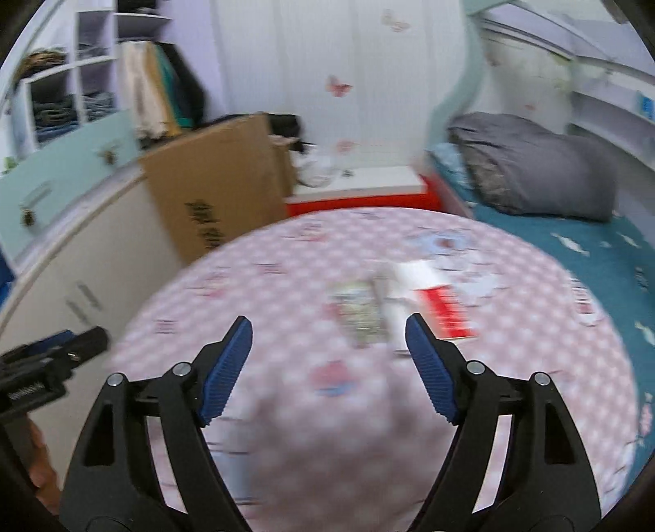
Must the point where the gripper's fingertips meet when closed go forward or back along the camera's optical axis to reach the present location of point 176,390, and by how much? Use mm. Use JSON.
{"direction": "back", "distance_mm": 69}

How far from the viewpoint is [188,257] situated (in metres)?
0.984

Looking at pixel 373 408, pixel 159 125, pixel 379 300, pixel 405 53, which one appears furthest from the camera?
pixel 405 53

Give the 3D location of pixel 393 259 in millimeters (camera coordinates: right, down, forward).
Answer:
(71, 8, 275)

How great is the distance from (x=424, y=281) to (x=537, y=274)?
0.478ft

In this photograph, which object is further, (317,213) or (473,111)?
(473,111)

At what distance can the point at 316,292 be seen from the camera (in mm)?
252

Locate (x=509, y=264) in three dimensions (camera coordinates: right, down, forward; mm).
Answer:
(208, 15, 238)

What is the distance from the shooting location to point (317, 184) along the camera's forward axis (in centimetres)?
125.7

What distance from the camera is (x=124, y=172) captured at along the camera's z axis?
0.735m

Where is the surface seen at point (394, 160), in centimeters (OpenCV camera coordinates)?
(38.4, -53.6, 138.0)

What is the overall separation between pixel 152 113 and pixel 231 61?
23.38 inches

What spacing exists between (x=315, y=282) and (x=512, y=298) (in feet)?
0.681

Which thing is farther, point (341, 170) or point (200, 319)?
point (341, 170)

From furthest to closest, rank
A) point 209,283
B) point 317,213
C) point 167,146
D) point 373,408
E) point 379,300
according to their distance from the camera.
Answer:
point 167,146 → point 317,213 → point 209,283 → point 379,300 → point 373,408

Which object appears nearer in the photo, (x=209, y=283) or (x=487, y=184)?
(x=209, y=283)

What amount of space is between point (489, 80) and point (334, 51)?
2.953ft

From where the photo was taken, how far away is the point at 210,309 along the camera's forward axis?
9.71 inches

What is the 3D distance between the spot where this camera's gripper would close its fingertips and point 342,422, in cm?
8.4

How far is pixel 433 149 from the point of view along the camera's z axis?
126.0 centimetres

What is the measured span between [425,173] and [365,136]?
42.5 cm

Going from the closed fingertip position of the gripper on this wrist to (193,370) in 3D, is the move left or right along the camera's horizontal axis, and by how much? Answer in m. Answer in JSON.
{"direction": "left", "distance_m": 0.048}

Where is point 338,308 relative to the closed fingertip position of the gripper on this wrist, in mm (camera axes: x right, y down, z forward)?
(8, 16, 102)

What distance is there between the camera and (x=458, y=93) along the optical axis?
1066 mm

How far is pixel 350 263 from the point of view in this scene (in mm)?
279

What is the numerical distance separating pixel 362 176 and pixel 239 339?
129.5 centimetres

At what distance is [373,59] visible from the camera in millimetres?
1029
